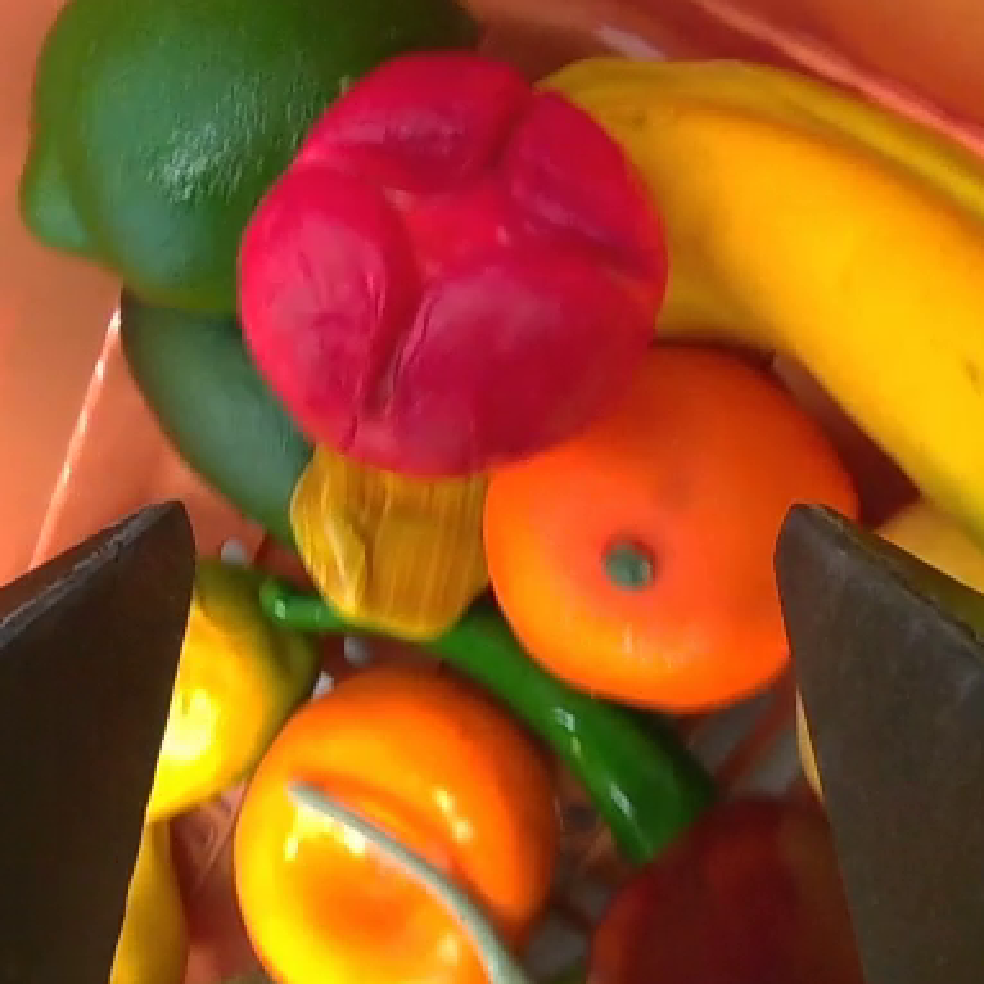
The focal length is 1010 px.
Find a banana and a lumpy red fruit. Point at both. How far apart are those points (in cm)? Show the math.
Banana: at (818, 253), depth: about 15.0 cm
Lumpy red fruit: at (453, 263), depth: about 13.9 cm
Difference across the image: about 5.4 cm
Depth difference = 15.0 - 13.9 = 1.1 cm
Straight-line distance = sqrt(difference across the image^2 + depth difference^2) = sqrt(5.4^2 + 1.1^2) = 5.5 cm
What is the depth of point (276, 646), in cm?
27.8
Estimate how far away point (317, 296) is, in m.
0.141
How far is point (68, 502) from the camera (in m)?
0.274
